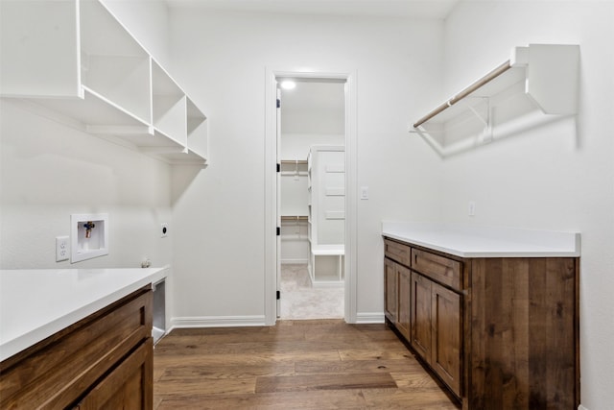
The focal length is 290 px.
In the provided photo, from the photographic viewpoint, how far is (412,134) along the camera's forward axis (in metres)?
2.57

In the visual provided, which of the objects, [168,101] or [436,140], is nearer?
[168,101]

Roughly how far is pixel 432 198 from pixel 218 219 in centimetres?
190

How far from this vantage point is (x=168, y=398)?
1.54 m

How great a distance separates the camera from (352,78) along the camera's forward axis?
252 centimetres

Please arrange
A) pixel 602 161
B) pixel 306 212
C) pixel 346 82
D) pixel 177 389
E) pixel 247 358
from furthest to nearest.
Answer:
1. pixel 306 212
2. pixel 346 82
3. pixel 247 358
4. pixel 177 389
5. pixel 602 161

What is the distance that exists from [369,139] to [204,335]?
2.13m

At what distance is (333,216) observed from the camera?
13.5ft

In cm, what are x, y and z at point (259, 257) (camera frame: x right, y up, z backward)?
(-41, -45, -247)

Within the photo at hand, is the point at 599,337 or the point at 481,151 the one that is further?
the point at 481,151

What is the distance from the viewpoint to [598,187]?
4.17 feet

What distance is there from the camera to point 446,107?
1.97 meters

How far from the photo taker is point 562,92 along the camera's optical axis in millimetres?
1375

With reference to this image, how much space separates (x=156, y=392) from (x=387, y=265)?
1813 mm

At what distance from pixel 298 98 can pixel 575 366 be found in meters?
4.13

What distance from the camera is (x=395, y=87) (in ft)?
8.39

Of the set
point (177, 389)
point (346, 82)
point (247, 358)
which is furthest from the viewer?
point (346, 82)

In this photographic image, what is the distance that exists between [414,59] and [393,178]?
1.08 metres

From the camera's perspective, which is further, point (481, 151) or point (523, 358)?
point (481, 151)

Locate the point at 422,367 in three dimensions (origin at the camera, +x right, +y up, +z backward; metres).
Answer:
(0.73, -1.03, -1.82)

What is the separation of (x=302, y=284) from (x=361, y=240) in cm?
160

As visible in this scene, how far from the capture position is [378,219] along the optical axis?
2539mm

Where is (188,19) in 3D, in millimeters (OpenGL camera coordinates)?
(-994, 1553, -2414)
